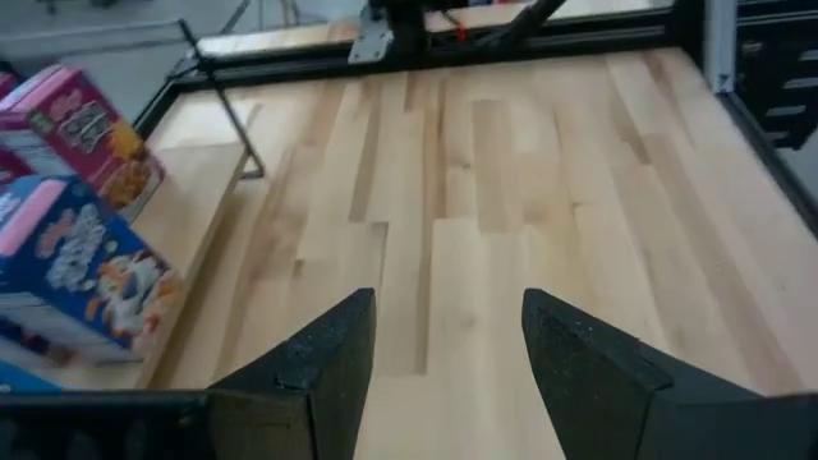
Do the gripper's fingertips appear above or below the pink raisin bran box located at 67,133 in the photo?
Below.
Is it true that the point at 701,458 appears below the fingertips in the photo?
Yes.
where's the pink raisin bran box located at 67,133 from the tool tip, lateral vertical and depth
Left: 11.5 in, up: 0.7 in and forward: 9.6 in.
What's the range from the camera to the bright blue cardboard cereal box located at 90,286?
About 10.0 in.
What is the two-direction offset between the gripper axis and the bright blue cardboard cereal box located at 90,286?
Left: 8.3 in and down: 2.4 in.
